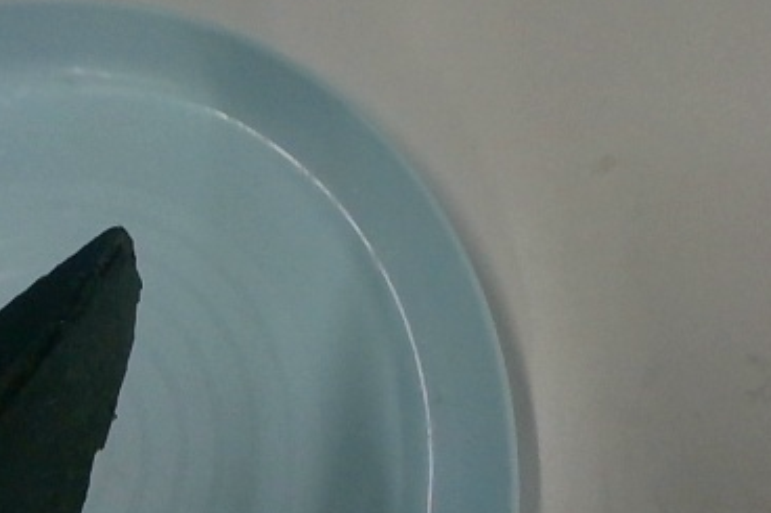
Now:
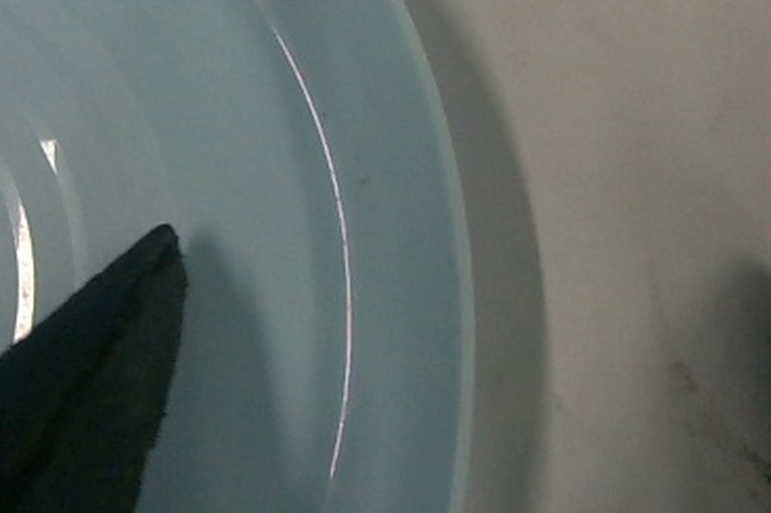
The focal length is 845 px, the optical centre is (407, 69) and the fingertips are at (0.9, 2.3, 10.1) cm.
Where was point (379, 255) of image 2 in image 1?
[447, 447]
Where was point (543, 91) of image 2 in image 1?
[549, 347]
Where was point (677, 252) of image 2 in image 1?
[622, 464]
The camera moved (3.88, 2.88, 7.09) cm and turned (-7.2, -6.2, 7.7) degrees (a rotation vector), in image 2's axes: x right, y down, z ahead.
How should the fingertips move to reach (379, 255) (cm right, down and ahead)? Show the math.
In image 1: (447, 447)
Lens distortion: small
With the camera's turn undone = (447, 447) rotated by (7.2, 6.2, -7.7) degrees = (577, 316)
Shift in x = 577 - 379 = 198 px
Pixels from centre = 577 - 407 = 170 px
Depth = (focal length · move right - pixels from centre · move ahead) / shift = (845 · 3.88 - 170 · 7.09) / 198 = (3278.6 - 1205.3) / 198 = 2073.3 / 198 = 10.5 cm
Right of the camera = (x - centre x) · depth / focal length = (379 - 407) · 10.5 / 845 = -0.3 cm
Down from the camera = (y - centre y) · depth / focal length = (255 - 69) · 10.5 / 845 = 2.3 cm
Offset = (right, down, depth) - fingertips = (-0.3, 2.3, 10.5) - (0.9, 2.3, 10.1) = (-1.2, 0.0, 0.4) cm
Would the fingertips close on that exact spot? yes
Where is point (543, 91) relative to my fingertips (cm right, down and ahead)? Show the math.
In image 1: (549, 347)
Lens distortion: small
With the camera's turn undone = (549, 347) rotated by (7.2, 6.2, -7.7) degrees = (668, 212)
Shift in x = 668 - 543 = 125 px
Pixels from centre = 668 - 407 = 261 px
Depth = (focal length · move right - pixels from centre · move ahead) / shift = (845 · 3.88 - 261 · 7.09) / 125 = (3278.6 - 1850.49) / 125 = 1428.11 / 125 = 11.4 cm
Right of the camera = (x - centre x) · depth / focal length = (543 - 407) · 11.4 / 845 = 1.8 cm
Down from the camera = (y - centre y) · depth / focal length = (91 - 69) · 11.4 / 845 = 0.3 cm
Offset = (right, down, depth) - fingertips = (1.8, 0.3, 11.4) - (0.9, 2.3, 10.1) = (0.9, -2.0, 1.3) cm
Would the fingertips close on that exact spot? no
